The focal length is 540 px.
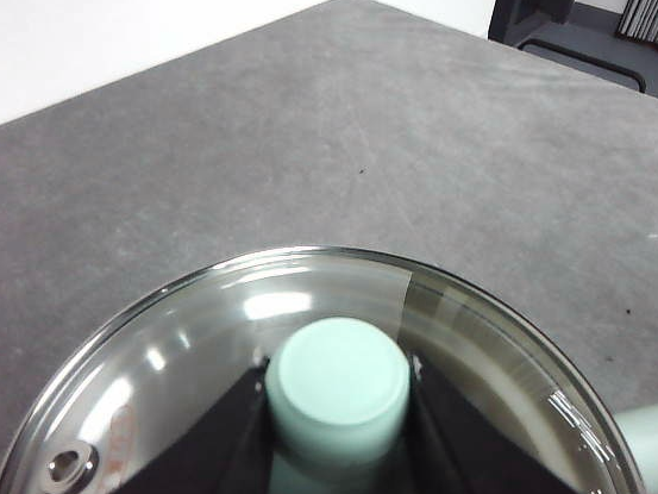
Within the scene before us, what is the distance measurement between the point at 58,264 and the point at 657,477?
368 mm

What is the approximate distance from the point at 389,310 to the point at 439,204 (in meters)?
0.291

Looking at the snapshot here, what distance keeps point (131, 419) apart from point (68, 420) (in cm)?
1.6

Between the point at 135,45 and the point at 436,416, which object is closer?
the point at 436,416

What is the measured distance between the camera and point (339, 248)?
0.632 ft

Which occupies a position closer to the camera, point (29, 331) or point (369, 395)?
point (369, 395)

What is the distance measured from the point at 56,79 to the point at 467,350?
50.9 cm

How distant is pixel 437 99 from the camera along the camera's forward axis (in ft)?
1.969

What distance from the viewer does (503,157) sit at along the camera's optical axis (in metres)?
0.525

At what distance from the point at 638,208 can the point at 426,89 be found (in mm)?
257

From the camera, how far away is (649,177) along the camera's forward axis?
0.517 m

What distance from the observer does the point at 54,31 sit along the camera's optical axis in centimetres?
50.9

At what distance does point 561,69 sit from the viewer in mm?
681

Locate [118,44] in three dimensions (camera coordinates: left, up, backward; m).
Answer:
(0.218, 0.210, -0.567)

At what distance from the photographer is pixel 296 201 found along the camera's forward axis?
45.4 centimetres

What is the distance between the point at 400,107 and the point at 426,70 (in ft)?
0.327

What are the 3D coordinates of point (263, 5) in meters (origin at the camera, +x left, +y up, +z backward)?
(0.085, 0.313, -0.702)

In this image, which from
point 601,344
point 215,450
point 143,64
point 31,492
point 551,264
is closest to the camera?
point 215,450

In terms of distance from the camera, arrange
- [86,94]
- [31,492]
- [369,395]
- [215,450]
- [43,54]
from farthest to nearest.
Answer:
[86,94] → [43,54] → [31,492] → [369,395] → [215,450]

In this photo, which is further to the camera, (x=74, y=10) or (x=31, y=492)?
(x=74, y=10)

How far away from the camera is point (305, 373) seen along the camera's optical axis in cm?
11.1

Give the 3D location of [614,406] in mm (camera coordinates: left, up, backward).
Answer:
(-176, -98, -333)

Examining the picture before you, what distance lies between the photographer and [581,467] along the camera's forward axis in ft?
0.500
